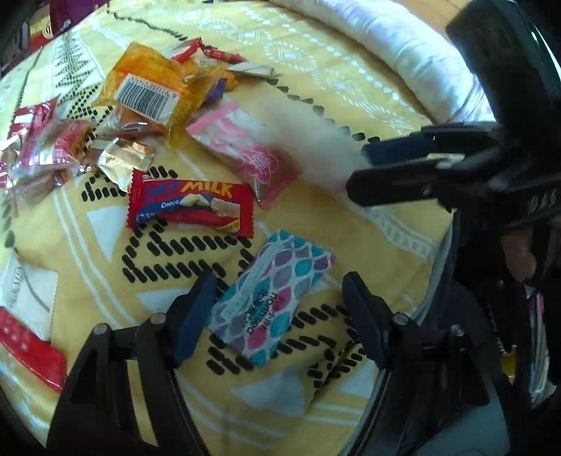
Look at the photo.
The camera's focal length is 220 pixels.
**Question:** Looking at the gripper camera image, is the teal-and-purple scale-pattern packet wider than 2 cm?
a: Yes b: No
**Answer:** a

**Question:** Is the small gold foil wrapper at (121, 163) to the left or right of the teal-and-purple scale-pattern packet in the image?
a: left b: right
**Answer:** a

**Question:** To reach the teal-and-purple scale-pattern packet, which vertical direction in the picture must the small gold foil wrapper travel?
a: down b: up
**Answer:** a

